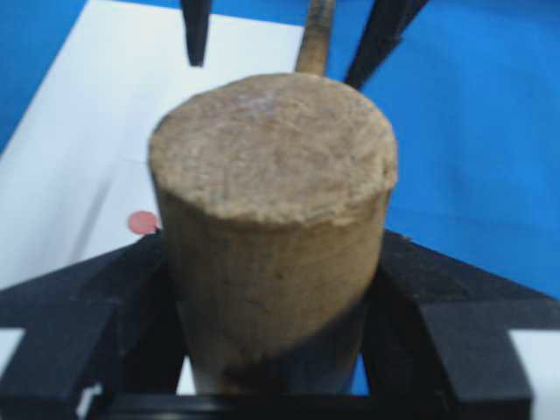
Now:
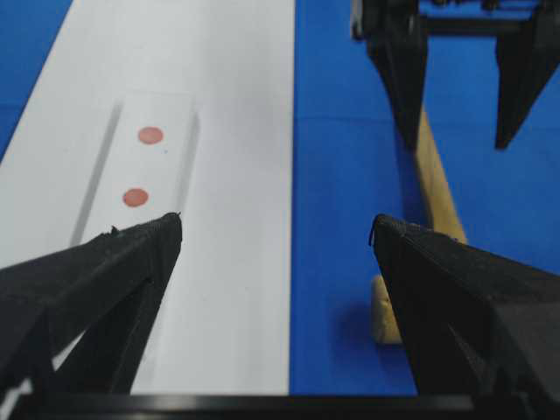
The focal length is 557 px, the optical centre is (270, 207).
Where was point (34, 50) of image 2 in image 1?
[18, 98]
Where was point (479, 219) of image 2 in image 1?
hidden
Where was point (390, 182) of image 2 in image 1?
hidden
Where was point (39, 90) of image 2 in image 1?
[18, 151]
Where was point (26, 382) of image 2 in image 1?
on the gripper
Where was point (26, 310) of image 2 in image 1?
on the gripper
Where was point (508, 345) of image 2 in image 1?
on the gripper
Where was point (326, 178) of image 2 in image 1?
hidden
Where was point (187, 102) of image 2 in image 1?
hidden
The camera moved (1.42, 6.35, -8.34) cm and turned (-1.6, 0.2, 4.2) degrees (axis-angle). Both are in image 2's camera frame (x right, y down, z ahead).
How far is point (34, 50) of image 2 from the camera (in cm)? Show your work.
Same point in image 1: (18, 98)
Lens distortion: small
Corrected for the turn = (18, 98) rotated by (1.6, -0.2, -4.2) degrees = (6, 101)
Shift in y = 101 - 50 = 51 px
Pixels from centre = 101 - 207 = -106 px
Depth = (focal length * move down - pixels from centre * move ahead) / shift = (557 * 6.35 - (-106) * (-8.34)) / 51 = (3536.95 - 884.04) / 51 = 2652.91 / 51 = 52.0 cm
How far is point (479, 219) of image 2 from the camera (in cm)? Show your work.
Same point in image 1: hidden, so can't triangulate
Depth by eye ≈ 42.9 cm
